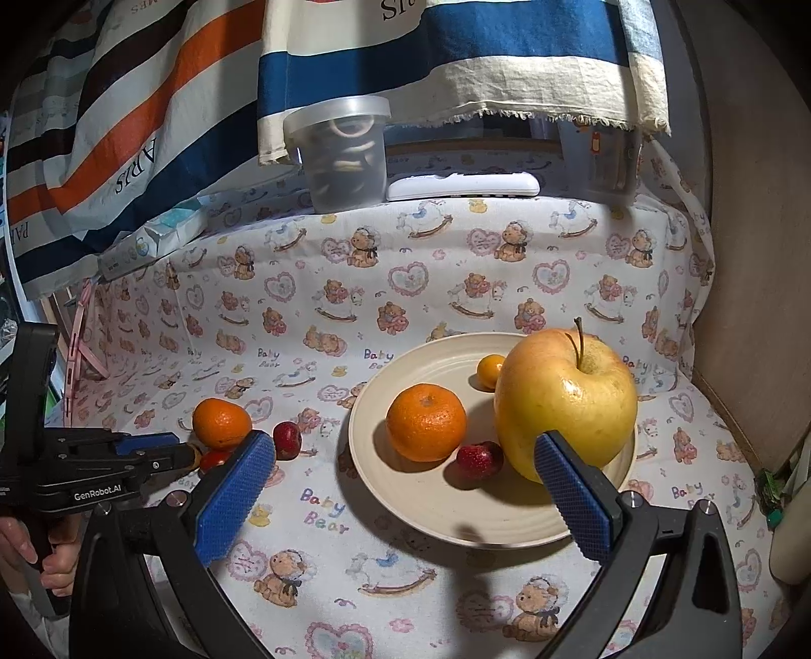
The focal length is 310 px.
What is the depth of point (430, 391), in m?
0.192
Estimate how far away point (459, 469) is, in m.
0.184
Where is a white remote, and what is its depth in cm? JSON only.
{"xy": [522, 184], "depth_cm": 23.0}
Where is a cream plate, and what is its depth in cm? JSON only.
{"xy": [505, 511], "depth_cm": 15.3}
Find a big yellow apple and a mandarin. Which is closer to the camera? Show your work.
Big yellow apple: pixel (561, 380), depth: about 13.6 cm
Mandarin: pixel (426, 419), depth: about 17.5 cm
Depths: 13.6 < 17.5
Closer: big yellow apple
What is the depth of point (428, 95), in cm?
22.3
